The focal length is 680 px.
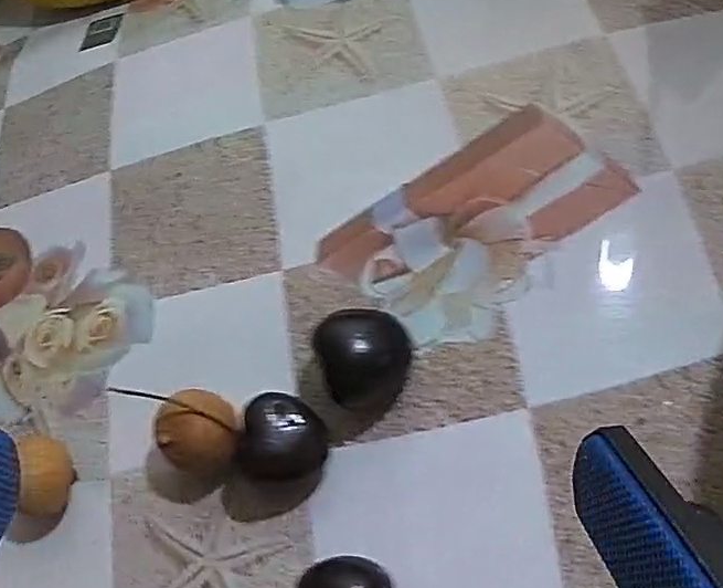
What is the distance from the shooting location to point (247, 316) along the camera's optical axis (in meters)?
0.217

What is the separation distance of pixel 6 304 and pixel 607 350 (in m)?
0.219

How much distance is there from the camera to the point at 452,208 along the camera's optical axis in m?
0.215

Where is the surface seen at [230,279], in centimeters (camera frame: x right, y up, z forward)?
(-4.4, 0.5, 22.4)

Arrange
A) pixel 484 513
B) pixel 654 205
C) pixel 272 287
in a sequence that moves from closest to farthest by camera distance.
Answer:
pixel 484 513 < pixel 654 205 < pixel 272 287

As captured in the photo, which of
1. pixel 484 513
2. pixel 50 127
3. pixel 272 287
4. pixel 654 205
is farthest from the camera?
pixel 50 127

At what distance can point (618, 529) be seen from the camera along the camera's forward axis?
99 mm

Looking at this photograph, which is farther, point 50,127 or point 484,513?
point 50,127

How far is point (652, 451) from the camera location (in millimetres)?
172

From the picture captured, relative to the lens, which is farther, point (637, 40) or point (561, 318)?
point (637, 40)

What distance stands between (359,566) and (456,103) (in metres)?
0.155

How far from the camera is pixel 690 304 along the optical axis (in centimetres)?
18.5

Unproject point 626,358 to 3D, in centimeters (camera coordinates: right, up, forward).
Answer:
(7.6, -1.9, 18.4)

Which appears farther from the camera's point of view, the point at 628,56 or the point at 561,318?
the point at 628,56

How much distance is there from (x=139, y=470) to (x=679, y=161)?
0.200 meters

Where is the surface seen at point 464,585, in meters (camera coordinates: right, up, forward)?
(0.029, -0.078, 0.170)

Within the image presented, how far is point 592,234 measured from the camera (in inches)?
7.86

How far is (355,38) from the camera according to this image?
252 mm

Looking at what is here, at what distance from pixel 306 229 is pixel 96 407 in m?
0.094

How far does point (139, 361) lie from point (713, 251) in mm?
188

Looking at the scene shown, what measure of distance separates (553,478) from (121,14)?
280mm

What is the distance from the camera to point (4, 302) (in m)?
0.243

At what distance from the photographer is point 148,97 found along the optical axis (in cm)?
26.3
